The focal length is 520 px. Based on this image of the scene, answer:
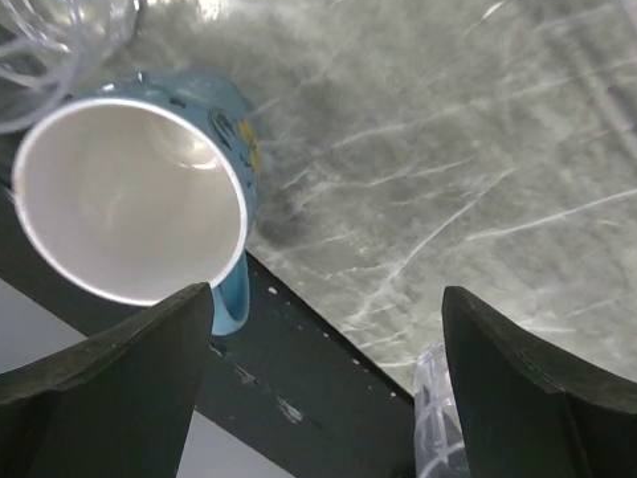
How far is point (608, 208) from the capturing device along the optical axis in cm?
29.4

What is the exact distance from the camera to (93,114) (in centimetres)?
18.9

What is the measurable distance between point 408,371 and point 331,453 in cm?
9.7

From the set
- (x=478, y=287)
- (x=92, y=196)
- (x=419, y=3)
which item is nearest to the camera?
(x=92, y=196)

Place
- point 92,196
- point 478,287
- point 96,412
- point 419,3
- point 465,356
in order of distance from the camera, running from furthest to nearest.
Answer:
point 478,287 > point 419,3 > point 92,196 > point 465,356 > point 96,412

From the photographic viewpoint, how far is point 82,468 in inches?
3.15

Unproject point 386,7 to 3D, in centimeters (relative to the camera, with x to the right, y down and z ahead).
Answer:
(3.2, -11.0, 24.4)

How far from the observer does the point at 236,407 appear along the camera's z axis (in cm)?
37.5

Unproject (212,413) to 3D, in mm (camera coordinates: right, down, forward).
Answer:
(-76, 126, 380)

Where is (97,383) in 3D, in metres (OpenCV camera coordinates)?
(-0.035, 0.023, 0.084)

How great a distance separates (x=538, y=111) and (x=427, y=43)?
70 mm

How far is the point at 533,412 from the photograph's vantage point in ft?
0.25

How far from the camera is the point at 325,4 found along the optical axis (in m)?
0.24

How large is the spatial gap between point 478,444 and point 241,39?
0.21 meters

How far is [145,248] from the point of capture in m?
0.22

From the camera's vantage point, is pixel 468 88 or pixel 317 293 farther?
pixel 317 293

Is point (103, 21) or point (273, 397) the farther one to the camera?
point (273, 397)

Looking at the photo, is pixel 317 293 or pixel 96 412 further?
pixel 317 293

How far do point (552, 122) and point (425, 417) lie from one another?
18.9cm

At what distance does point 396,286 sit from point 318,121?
116 millimetres

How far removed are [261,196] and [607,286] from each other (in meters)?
0.22

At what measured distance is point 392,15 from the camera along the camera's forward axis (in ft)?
0.81

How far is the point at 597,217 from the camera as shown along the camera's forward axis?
297 mm
